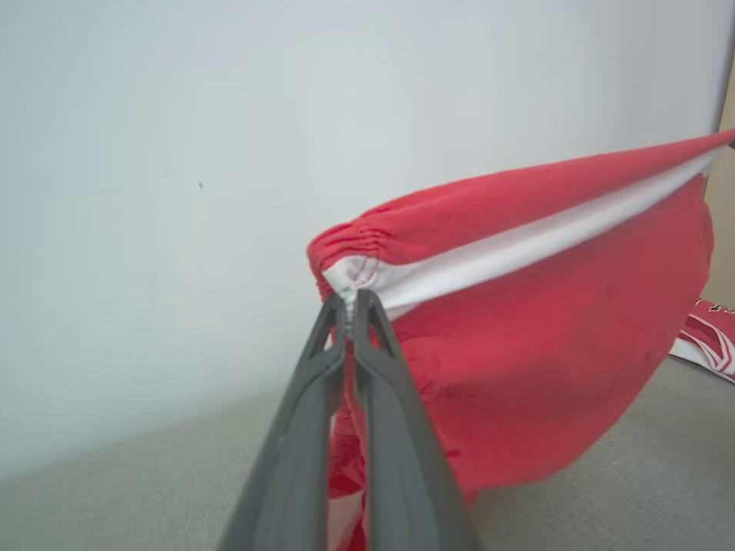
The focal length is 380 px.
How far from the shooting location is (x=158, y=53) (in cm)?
43.6

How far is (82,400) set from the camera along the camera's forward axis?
491 mm

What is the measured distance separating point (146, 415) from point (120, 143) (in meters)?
0.40

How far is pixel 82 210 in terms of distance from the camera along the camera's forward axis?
1.477 feet

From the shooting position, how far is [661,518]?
28.7 cm

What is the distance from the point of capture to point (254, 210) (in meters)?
0.56

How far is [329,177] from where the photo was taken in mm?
589

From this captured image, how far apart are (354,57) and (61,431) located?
0.69 meters

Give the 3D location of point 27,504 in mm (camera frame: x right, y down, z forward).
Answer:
(-324, 219, 309)

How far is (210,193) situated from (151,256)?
0.12 meters

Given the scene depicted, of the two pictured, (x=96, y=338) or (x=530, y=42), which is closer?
(x=96, y=338)

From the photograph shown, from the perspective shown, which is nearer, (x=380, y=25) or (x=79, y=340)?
(x=79, y=340)

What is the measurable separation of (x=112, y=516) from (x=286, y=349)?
36.0 centimetres

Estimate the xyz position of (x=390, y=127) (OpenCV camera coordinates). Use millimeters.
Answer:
(37, -236, 604)

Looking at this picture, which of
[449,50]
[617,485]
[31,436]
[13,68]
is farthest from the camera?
[449,50]

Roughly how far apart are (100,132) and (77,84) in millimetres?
56

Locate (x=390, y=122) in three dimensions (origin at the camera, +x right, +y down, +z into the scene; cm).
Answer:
(3.7, -24.3, 60.0)

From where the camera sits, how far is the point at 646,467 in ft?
1.09

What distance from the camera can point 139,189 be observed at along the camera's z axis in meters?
0.48

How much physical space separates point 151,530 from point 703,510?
0.46 m

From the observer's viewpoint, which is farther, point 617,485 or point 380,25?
point 380,25

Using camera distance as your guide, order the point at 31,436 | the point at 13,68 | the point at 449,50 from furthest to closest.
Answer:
the point at 449,50
the point at 31,436
the point at 13,68

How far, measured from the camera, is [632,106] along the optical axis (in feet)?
2.60
